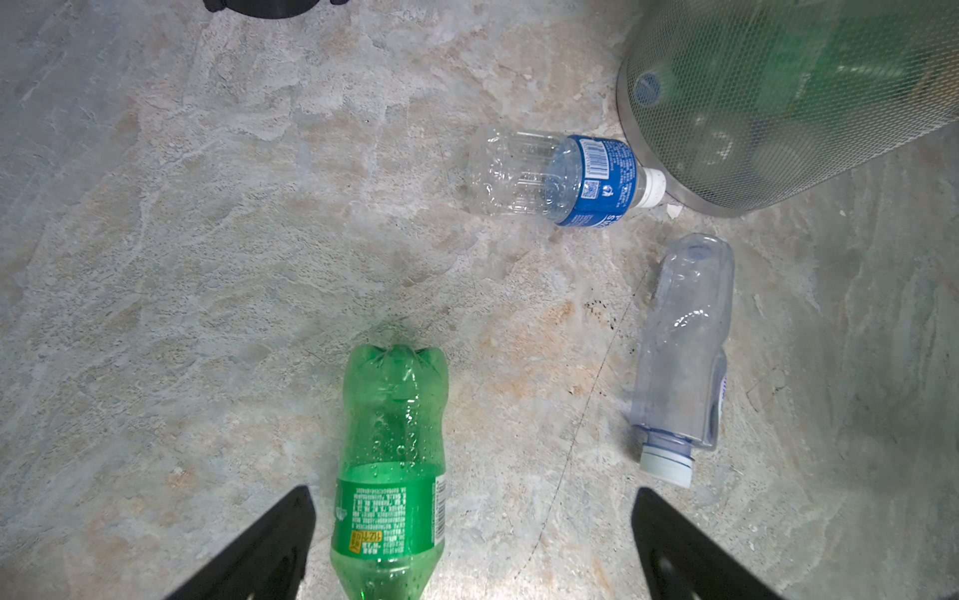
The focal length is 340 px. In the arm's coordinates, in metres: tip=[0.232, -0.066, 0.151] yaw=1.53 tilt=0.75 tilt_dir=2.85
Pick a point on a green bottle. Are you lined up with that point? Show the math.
Green bottle: at (391, 441)
Going straight down, the gripper lands at: (429, 454)
Gap right in the picture ~ -0.021 m
Gap up in the picture ~ 0.007 m
Picture right, in the arm's axes = (cos(yaw), sin(yaw)) = (cos(1.53), sin(1.53)) = (0.041, 0.999)
Picture up, in the arm's axes = (-sin(yaw), cos(yaw)) = (-0.999, 0.041)
Move = gap right * picture right + gap up * picture up = -0.021 * (0.041, 0.999) + 0.007 * (-0.999, 0.041) = (-0.008, -0.021) m
New position = tip + move = (0.232, -0.066) + (-0.008, -0.021) = (0.224, -0.087) m
Distance to move = sqrt((-0.008)**2 + (-0.021)**2) = 0.022 m
Lined up (within 0.02 m)? 0.022 >= 0.02, so no
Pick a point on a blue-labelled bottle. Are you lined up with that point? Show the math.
Blue-labelled bottle: at (561, 176)
Going straight down, the gripper lands at: (429, 454)
Gap right in the picture ~ 0.086 m
Gap up in the picture ~ 0.170 m
Picture right, in the arm's axes = (cos(yaw), sin(yaw)) = (cos(1.53), sin(1.53)) = (0.041, 0.999)
Picture up, in the arm's axes = (-sin(yaw), cos(yaw)) = (-0.999, 0.041)
Move = gap right * picture right + gap up * picture up = 0.086 * (0.041, 0.999) + 0.170 * (-0.999, 0.041) = (-0.166, 0.093) m
New position = tip + move = (0.232, -0.066) + (-0.166, 0.093) = (0.066, 0.027) m
Distance to move = sqrt((-0.166)**2 + 0.093**2) = 0.190 m
Lined up (within 0.02 m)? 0.190 >= 0.02, so no
